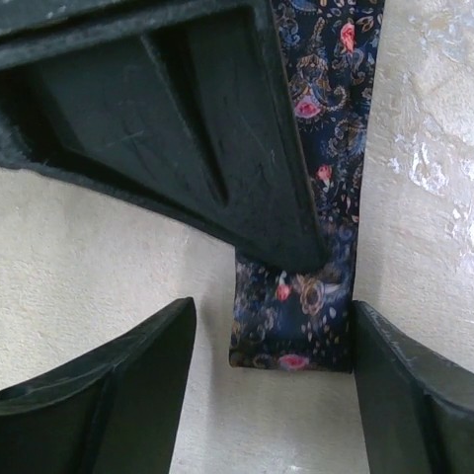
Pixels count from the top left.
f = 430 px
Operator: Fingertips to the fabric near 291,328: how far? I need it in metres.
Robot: 0.014 m
